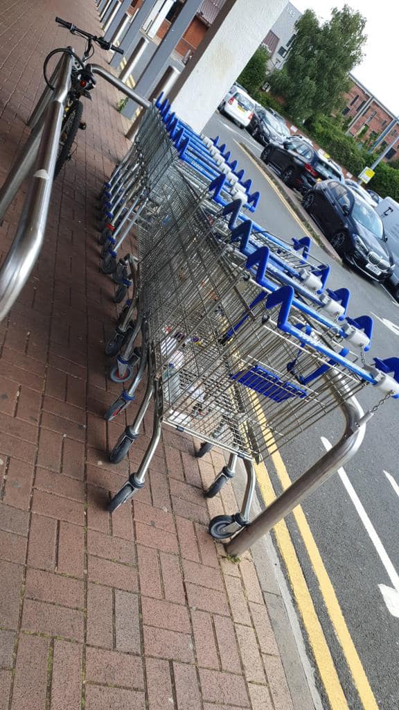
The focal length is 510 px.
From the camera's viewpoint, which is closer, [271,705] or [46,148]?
[46,148]

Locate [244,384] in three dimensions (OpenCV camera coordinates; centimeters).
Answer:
(24, 15, 266)

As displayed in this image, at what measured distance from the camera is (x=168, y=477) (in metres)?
3.26

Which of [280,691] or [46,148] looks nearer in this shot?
[46,148]

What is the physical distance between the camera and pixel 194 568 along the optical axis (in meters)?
2.82

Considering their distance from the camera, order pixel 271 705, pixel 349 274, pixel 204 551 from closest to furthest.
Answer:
pixel 271 705 → pixel 204 551 → pixel 349 274

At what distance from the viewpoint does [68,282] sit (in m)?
4.22

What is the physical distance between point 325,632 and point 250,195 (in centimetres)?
343

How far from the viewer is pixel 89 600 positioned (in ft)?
7.42

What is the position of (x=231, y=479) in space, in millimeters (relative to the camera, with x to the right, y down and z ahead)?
(237, 913, 3742)

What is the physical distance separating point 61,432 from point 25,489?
50 centimetres

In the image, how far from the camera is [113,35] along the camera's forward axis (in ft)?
51.6

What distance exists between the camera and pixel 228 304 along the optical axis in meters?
2.90

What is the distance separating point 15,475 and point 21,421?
1.22 ft

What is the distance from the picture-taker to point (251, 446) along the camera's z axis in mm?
2781

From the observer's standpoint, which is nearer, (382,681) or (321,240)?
(382,681)

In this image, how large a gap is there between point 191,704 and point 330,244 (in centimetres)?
1283

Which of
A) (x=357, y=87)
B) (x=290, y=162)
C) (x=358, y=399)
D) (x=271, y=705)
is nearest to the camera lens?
(x=271, y=705)

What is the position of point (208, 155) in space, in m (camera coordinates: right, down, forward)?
(0.08, -1.77, 4.53)

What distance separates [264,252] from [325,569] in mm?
2494

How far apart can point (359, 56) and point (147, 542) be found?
45398 mm

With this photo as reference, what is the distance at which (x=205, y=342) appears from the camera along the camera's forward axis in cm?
281

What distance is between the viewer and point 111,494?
2.81 meters
